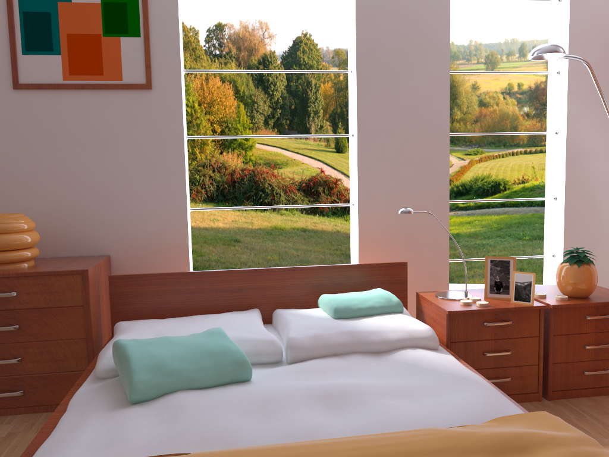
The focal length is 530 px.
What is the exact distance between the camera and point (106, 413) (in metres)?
1.54

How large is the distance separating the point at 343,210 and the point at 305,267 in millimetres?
2415

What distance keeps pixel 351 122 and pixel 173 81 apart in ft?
3.15

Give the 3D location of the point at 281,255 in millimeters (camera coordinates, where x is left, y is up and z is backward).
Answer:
(218, -251, -4899)

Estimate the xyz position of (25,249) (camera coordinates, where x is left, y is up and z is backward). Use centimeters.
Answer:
(124, -9, -235)

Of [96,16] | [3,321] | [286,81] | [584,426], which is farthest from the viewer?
[286,81]

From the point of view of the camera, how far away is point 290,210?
4.87m

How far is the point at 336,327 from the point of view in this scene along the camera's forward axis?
2.09 metres

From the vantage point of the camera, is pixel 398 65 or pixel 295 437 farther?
pixel 398 65

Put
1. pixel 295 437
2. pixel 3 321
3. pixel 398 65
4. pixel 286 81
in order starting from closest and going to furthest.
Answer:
pixel 295 437, pixel 3 321, pixel 398 65, pixel 286 81

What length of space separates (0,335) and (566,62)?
3133 millimetres

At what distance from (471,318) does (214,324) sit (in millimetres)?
1075

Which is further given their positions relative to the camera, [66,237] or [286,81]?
[286,81]

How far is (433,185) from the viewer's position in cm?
286

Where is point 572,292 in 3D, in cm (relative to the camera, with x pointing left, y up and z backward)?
(-119, -28, -234)

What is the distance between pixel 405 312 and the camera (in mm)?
2301

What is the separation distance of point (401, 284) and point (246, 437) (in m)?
1.41

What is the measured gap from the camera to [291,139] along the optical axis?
4810 millimetres

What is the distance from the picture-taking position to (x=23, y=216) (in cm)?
237

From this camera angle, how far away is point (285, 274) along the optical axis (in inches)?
99.8

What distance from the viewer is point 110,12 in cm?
255

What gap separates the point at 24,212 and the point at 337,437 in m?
1.99

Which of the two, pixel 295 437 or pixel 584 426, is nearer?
pixel 295 437
